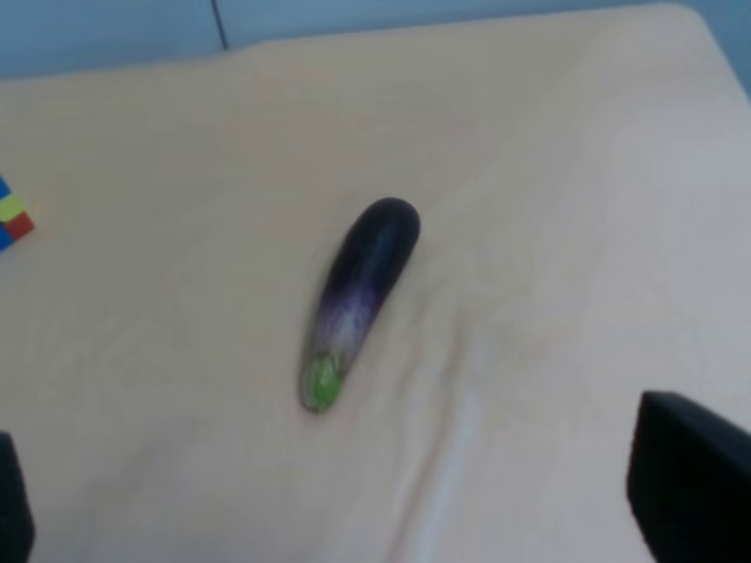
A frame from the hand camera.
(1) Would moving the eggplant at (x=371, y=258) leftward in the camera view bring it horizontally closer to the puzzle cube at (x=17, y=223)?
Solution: yes
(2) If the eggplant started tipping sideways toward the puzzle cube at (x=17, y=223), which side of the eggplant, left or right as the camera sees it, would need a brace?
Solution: left
